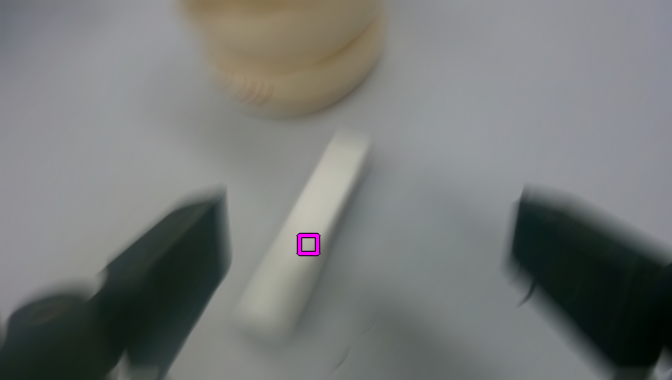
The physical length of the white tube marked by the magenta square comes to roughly 8.6 cm.
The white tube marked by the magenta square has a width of 2.1 cm.
